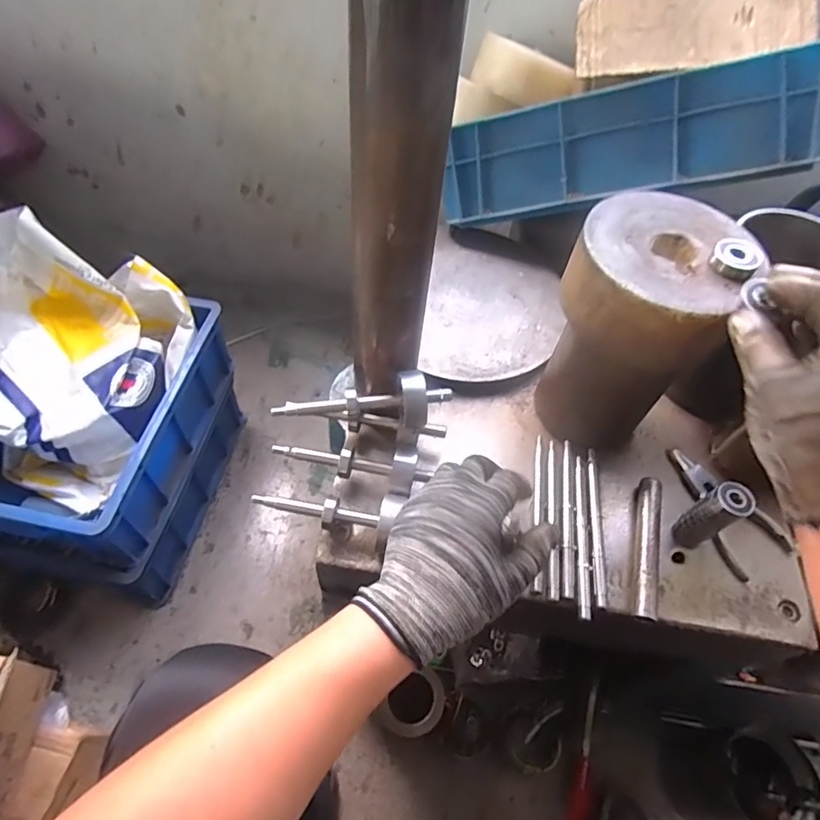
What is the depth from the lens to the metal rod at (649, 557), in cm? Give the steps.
Edge pixels: (649, 477), (644, 619)
Actual size across the line of sight ≈ 13.5 cm
Apparent size = √((649 - 644)² + (619 - 477)²) = 142 px
Focal length ≈ 530 px
Depth = focal length · actual size / apparent size = 530 · 13.5 / 142 = 50.4 cm
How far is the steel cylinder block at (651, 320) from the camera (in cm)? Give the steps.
Edge pixels: (702, 202), (561, 440)
Actual size across the line of sight ≈ 26.7 cm
Apparent size = √((702 - 561)² + (440 - 202)²) = 277 px
Depth = focal length · actual size / apparent size = 530 · 26.7 / 277 = 51.1 cm
